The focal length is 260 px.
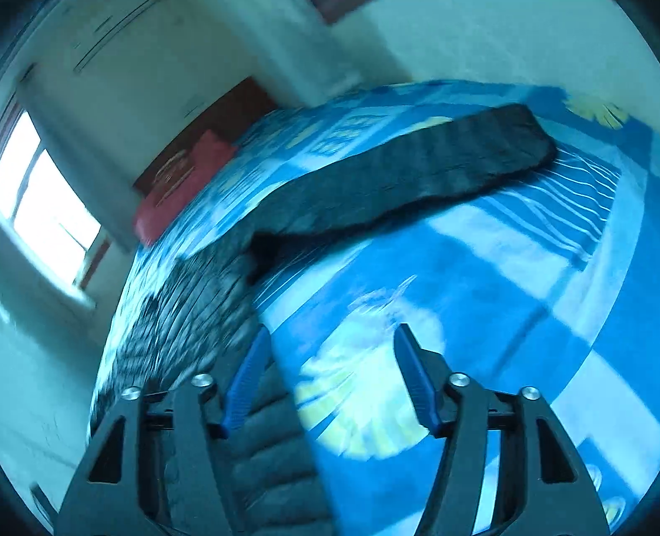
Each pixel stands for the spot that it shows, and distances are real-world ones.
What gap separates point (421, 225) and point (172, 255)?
817 millimetres

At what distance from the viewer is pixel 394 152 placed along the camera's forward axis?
316 mm

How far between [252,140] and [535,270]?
1462 mm

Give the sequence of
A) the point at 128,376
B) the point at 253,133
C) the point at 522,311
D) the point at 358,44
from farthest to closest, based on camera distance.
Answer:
the point at 253,133
the point at 358,44
the point at 128,376
the point at 522,311

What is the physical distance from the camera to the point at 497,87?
0.982 feet

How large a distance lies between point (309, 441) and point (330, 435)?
0.019 metres

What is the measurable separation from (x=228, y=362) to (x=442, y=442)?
13.8 centimetres

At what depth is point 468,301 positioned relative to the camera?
17.2cm

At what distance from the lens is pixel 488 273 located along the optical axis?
17.5 cm

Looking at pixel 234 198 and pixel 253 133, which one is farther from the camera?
pixel 253 133

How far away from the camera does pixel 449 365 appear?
0.154 meters

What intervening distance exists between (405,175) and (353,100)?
54.4 centimetres

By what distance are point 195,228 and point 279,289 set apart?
614 mm

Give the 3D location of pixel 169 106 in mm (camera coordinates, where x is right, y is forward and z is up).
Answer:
(-1152, 1305, 1150)

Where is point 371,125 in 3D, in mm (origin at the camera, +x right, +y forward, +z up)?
(84, 467, 292)

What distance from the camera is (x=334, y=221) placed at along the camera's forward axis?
0.949 ft

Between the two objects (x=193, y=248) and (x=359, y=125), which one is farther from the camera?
(x=193, y=248)

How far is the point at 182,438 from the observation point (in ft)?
0.151

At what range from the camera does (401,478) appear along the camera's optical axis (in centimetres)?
12.0

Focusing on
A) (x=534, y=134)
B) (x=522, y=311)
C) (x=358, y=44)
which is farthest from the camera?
(x=358, y=44)

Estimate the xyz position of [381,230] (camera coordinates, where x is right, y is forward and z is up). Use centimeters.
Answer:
(5.4, 26.8, 4.0)

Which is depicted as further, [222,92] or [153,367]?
[222,92]

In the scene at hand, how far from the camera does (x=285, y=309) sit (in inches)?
11.10
